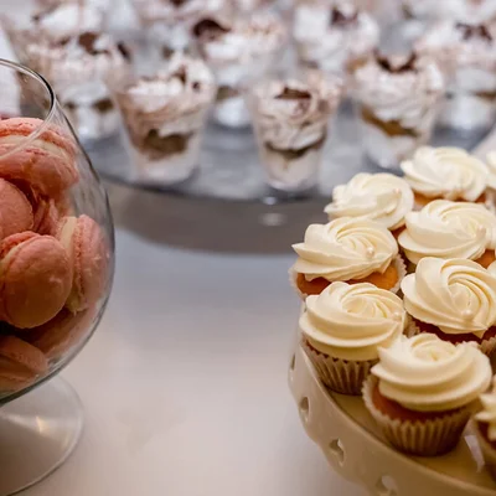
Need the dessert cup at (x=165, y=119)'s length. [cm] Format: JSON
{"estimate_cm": 8.5}
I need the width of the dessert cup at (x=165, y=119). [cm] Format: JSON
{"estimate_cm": 5.6}
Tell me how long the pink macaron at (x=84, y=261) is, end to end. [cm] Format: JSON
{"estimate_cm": 4.3}
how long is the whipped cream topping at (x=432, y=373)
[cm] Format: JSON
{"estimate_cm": 5.2}
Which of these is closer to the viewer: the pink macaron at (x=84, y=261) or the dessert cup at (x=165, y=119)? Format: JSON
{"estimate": "pink macaron"}
